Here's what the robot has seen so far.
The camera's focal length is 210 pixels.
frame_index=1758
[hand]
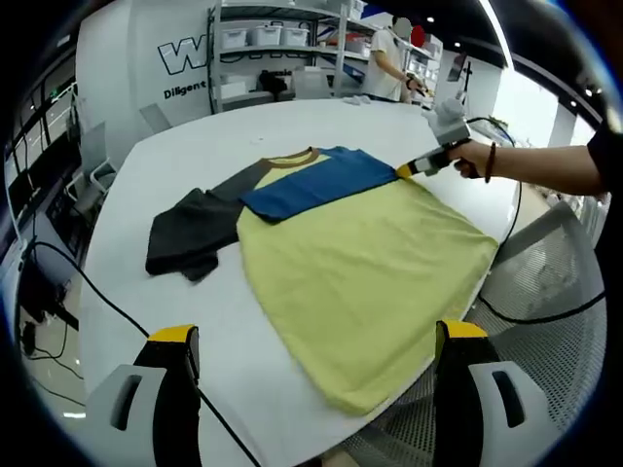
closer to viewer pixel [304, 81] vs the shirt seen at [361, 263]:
shirt seen at [361, 263]
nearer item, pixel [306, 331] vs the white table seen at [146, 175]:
pixel [306, 331]
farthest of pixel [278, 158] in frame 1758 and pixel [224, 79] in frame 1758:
pixel [224, 79] in frame 1758
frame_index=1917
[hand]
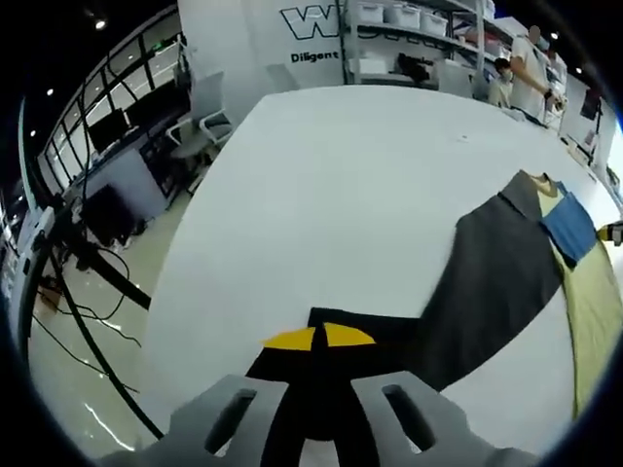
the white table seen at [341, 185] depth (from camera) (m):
0.225
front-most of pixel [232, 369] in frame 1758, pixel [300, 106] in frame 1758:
pixel [232, 369] in frame 1758
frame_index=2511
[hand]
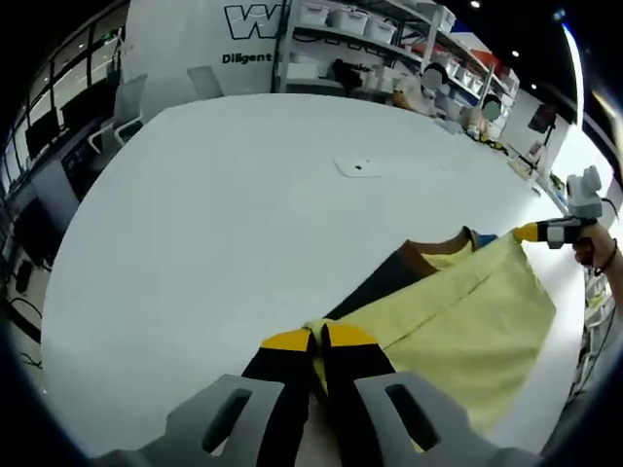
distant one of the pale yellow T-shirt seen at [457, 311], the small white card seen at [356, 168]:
small white card
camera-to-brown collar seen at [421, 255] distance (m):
0.190
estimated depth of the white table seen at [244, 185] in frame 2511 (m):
0.233
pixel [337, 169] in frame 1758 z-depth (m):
0.380
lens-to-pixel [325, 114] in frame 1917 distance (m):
0.407
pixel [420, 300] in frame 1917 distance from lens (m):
0.130
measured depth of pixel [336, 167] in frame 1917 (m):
0.253
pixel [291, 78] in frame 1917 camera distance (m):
1.483
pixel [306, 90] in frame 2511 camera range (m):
1.607
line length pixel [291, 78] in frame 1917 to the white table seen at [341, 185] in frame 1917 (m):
1.867
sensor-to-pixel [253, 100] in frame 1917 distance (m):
1.828
